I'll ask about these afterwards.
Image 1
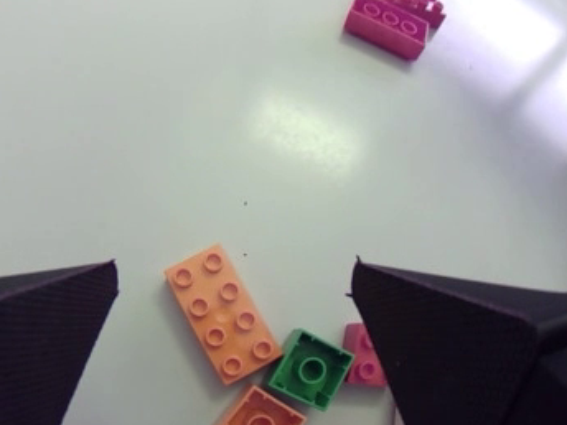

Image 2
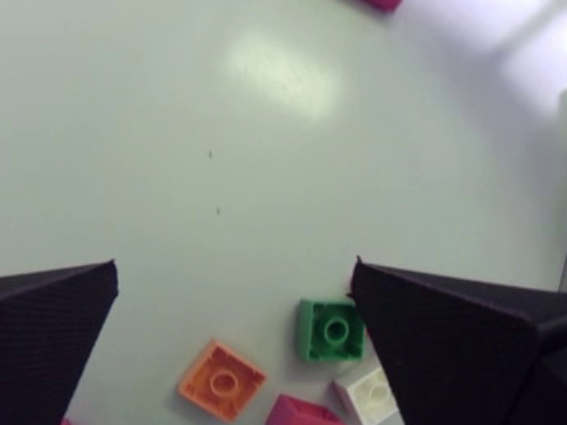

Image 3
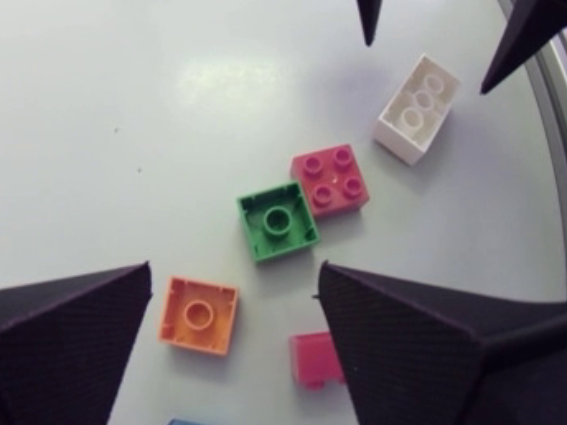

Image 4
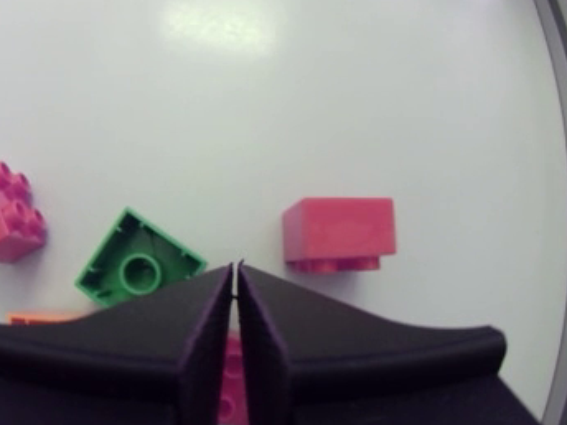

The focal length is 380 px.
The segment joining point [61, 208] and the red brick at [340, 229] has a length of 10.3 centimetres.
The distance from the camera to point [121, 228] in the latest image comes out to 11.3 centimetres.
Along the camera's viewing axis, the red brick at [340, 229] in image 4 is 11.9 centimetres out.
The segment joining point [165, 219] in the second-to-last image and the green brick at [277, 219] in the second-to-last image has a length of 6.0 centimetres.
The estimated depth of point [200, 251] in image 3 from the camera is 18.8 centimetres.
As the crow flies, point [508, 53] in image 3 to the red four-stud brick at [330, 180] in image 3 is 11.8 centimetres.
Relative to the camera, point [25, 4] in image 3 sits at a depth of 22.7 centimetres.
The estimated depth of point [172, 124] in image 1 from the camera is 21.5 centimetres.
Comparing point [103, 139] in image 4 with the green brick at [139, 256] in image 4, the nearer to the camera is the green brick at [139, 256] in image 4.
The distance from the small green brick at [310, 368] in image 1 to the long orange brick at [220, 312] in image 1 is 5.2 centimetres.
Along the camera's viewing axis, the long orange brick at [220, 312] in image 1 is 16.9 centimetres out.
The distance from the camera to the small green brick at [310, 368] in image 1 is 17.1 centimetres.
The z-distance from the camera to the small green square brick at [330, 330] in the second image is 18.9 centimetres.
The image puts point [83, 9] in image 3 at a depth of 22.7 centimetres.
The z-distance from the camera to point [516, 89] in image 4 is 18.8 centimetres.
